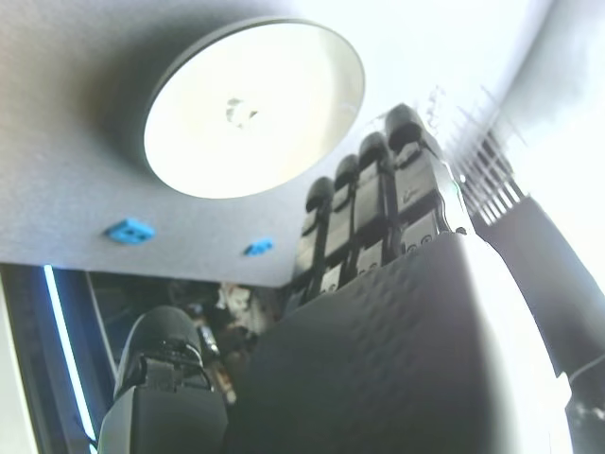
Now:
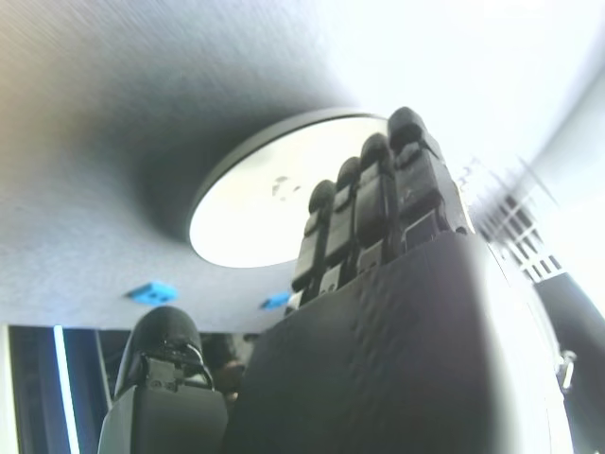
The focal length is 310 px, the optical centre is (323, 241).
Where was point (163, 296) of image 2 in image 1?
[140, 234]
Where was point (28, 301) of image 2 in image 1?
[9, 235]
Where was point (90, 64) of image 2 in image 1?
out of view
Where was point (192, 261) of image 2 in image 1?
[163, 197]
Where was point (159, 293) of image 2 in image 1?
[135, 230]
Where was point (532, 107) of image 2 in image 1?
[490, 29]
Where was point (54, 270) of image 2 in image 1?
[27, 202]
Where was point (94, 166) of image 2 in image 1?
[45, 86]
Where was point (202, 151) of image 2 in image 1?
[148, 70]
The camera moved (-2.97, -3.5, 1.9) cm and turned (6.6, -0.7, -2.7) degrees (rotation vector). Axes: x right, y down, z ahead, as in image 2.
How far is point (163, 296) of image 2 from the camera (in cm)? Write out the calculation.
Same point in image 1: (140, 234)
Lens distortion: small
Corrected for the turn = (140, 234) rotated by (-6.6, 0.7, 2.7) degrees = (144, 261)
Parallax in y = 261 - 296 = -35 px
Pixels from centre = 261 - 241 = 20 px
Depth = (focal length · move down - pixels from centre · move ahead) / parallax = (310 · (-3.5) - 20 · 1.9) / (-35) = (-1085 - 38) / (-35) = -1123 / (-35) = 32.1 cm
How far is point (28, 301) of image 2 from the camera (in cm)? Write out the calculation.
Same point in image 1: (9, 235)
Lens distortion: too large to triangulate
Depth ≈ 24.0 cm
